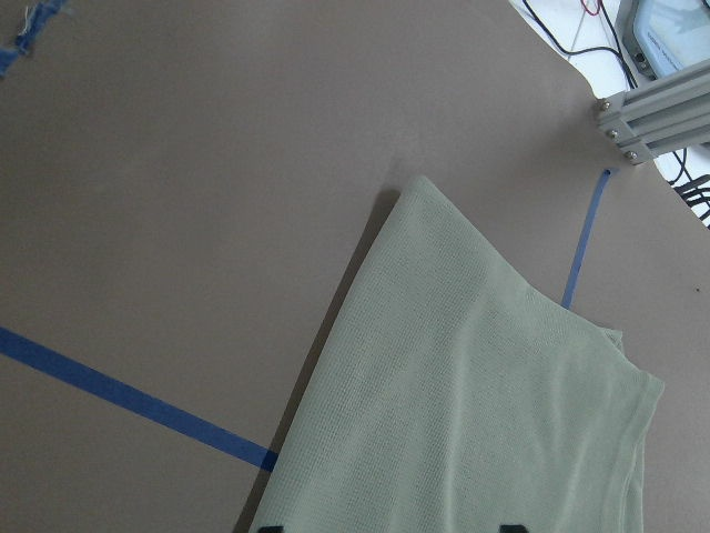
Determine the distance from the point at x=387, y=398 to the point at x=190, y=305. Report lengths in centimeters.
It's about 13.5cm.
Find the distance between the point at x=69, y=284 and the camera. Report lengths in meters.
Depth: 0.241m.
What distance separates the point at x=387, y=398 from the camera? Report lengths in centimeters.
I'd say 32.5cm.
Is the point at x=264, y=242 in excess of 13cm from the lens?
yes
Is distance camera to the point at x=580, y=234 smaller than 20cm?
no
